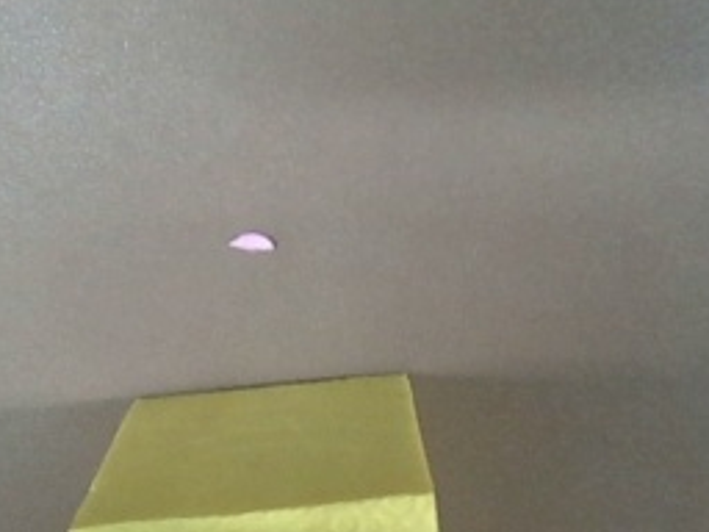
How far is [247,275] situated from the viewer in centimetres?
22.9

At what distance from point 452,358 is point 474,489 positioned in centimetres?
3.1

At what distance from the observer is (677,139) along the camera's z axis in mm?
225

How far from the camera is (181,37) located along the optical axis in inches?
8.59

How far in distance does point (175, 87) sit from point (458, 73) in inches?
2.26

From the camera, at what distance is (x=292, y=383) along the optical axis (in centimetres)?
23.4

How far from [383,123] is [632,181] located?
0.176 ft

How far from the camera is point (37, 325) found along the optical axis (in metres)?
0.23

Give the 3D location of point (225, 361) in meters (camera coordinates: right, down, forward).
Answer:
(-0.028, 0.021, 0.233)

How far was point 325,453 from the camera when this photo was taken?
0.19 m

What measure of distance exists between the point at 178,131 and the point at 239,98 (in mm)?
14

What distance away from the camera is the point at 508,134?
0.735ft

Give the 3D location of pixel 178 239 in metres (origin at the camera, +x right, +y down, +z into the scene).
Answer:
(-0.037, -0.005, 0.227)

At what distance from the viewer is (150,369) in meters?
0.23

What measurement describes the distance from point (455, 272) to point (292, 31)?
60 mm

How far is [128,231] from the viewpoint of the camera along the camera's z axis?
0.23 metres

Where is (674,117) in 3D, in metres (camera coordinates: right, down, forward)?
(0.066, -0.030, 0.224)
